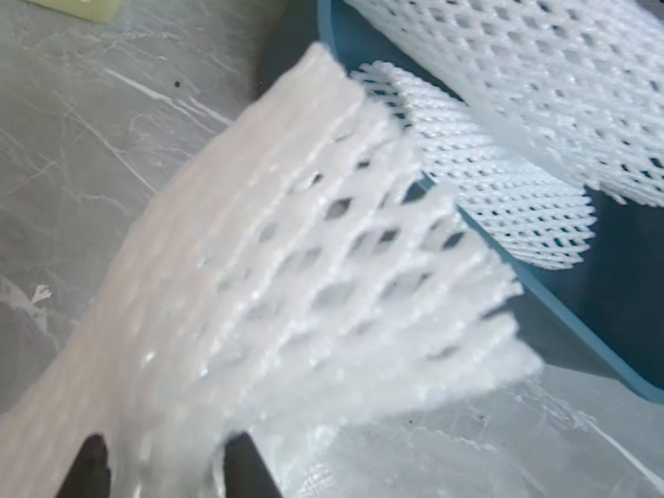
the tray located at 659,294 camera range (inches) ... 13.2
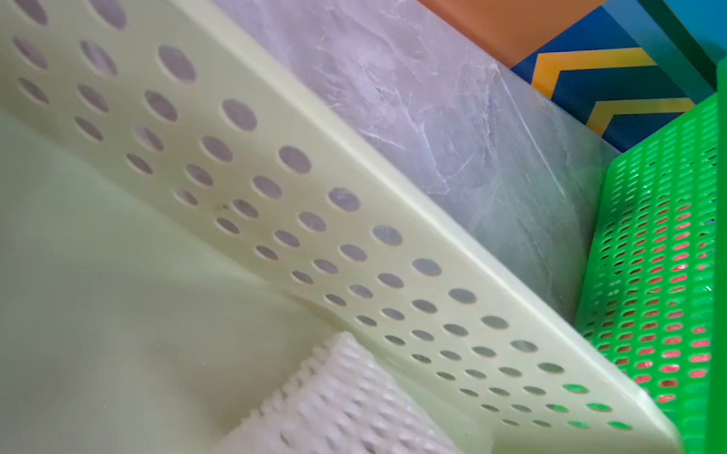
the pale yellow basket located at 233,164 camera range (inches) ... 4.2
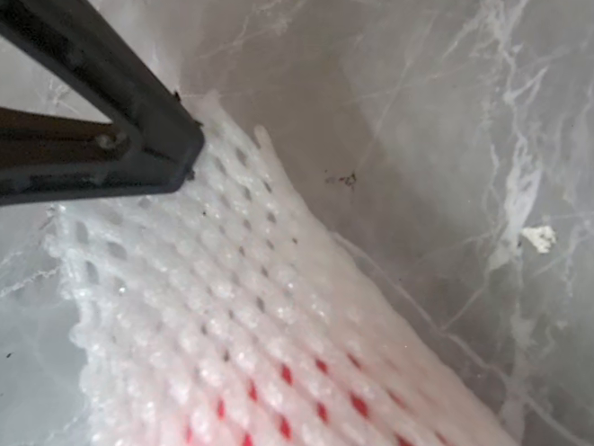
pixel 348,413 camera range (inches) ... 3.6
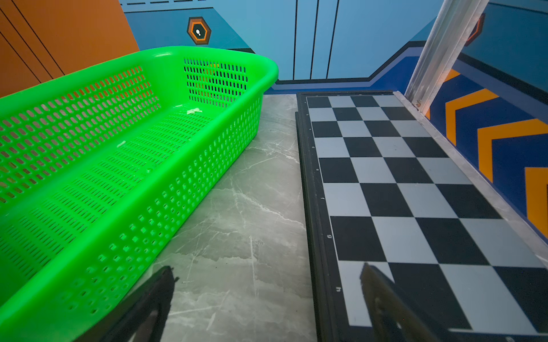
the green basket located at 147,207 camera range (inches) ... 5.8
